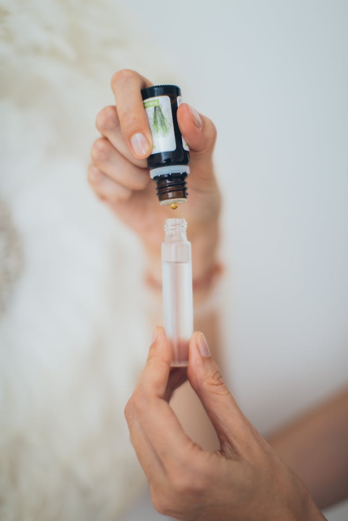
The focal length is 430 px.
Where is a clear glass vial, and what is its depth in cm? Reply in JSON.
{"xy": [177, 290], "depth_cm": 23.1}
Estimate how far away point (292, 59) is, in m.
0.254
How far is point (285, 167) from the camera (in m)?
0.262
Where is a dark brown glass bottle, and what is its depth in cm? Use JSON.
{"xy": [166, 144], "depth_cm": 20.5}
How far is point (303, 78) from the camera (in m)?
0.255
